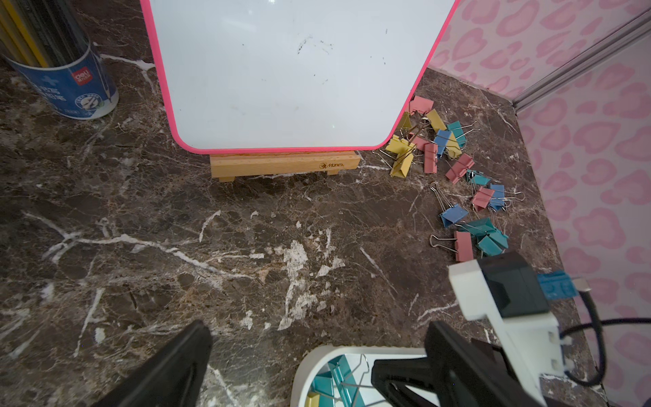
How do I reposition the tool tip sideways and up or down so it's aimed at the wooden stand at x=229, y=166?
97 millimeters left; 9 millimeters up.
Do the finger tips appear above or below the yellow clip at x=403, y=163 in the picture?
Below.
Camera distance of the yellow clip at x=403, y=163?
394 millimeters.
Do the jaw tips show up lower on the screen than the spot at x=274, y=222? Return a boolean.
True.
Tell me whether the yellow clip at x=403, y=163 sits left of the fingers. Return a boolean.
False
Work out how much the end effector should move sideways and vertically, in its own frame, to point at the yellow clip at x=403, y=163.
148 millimeters right; 33 millimeters down.
